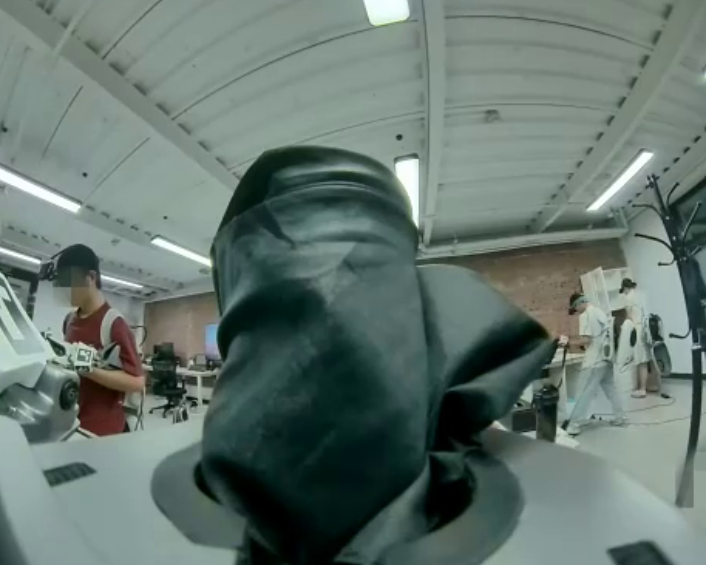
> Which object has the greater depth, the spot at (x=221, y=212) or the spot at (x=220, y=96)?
The spot at (x=221, y=212).
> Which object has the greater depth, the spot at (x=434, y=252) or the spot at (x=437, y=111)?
The spot at (x=434, y=252).
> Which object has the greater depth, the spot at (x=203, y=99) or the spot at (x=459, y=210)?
The spot at (x=459, y=210).
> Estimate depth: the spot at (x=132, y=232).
Roughly 2.77 m.
